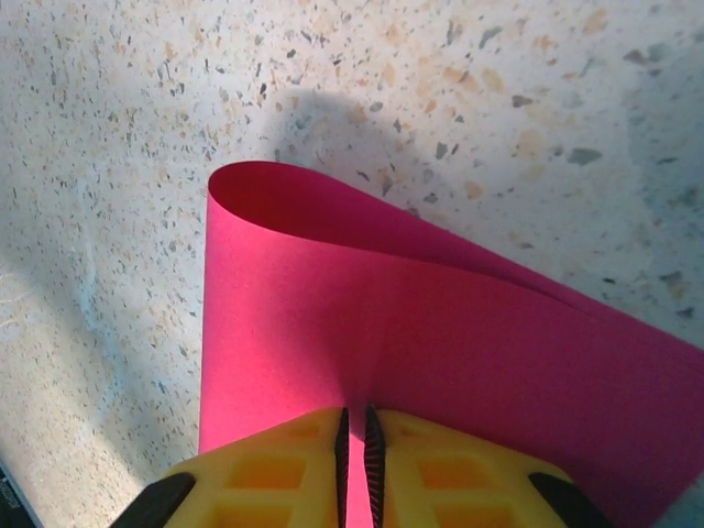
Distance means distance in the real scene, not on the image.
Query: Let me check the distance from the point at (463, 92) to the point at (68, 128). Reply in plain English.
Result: Somewhere around 152 mm.
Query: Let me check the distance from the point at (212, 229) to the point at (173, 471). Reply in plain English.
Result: Somewhere around 52 mm.
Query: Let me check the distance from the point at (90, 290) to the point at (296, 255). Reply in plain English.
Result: Somewhere around 133 mm.
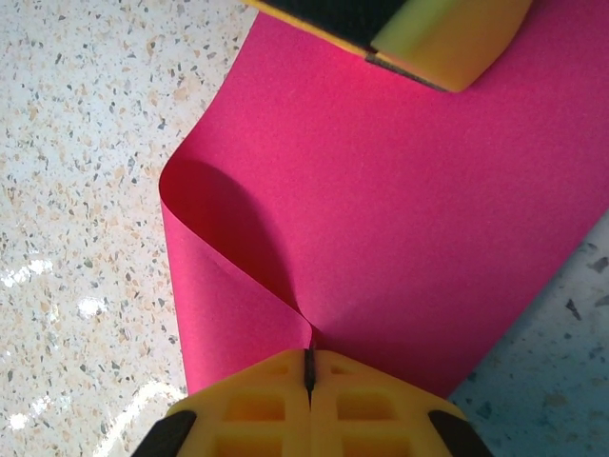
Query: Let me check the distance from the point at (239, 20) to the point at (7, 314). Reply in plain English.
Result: Somewhere around 154 mm.
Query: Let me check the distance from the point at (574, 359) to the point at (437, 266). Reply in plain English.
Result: Somewhere around 32 mm.
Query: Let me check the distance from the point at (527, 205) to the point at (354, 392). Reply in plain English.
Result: Somewhere around 50 mm.
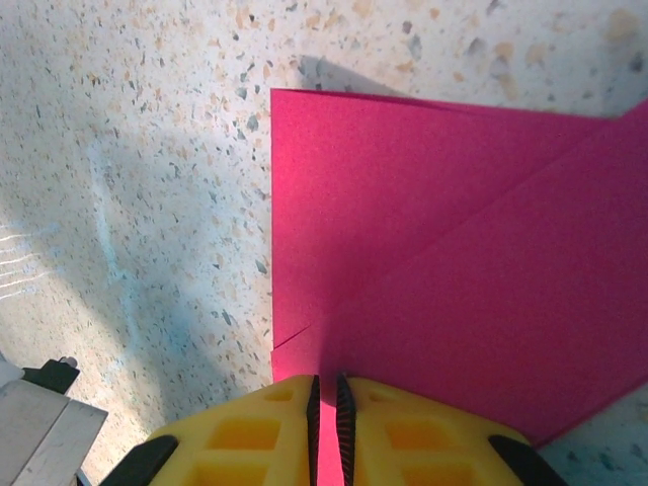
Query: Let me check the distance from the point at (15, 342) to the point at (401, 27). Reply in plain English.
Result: Somewhere around 455 mm.
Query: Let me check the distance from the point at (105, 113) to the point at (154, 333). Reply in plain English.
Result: Somewhere around 83 mm.
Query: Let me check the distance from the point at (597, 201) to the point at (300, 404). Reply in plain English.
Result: Somewhere around 58 mm.
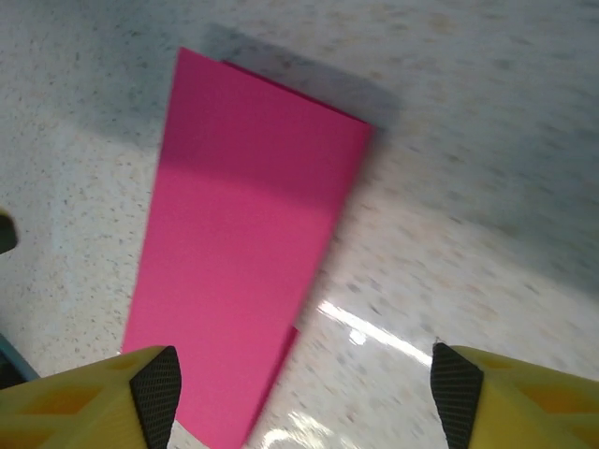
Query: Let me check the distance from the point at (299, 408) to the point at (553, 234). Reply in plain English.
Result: Somewhere around 134 mm.
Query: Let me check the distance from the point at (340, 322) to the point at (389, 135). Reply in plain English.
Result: Somewhere around 80 mm.
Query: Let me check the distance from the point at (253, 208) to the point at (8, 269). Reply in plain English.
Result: Somewhere around 342 mm.
